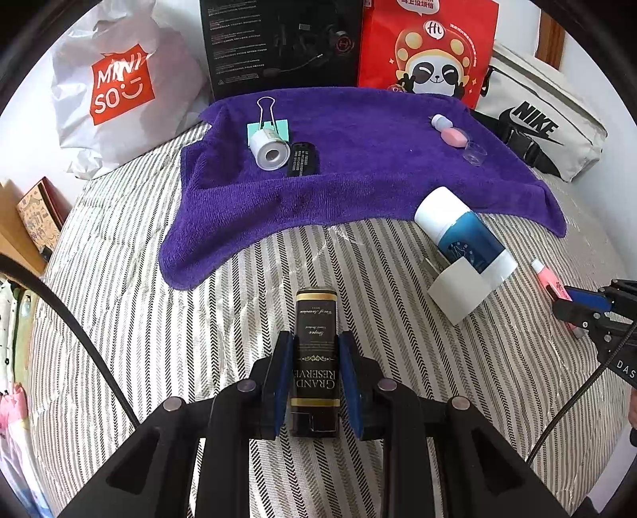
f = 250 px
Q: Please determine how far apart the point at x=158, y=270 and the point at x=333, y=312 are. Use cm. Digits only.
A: 12.7
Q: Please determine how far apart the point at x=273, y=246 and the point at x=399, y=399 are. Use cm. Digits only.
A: 12.2
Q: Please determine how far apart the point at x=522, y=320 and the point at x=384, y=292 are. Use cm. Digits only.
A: 11.3
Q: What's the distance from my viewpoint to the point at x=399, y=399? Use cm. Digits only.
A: 6.8
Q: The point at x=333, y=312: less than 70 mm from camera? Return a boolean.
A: False
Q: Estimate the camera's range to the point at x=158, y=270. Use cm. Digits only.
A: 15.1
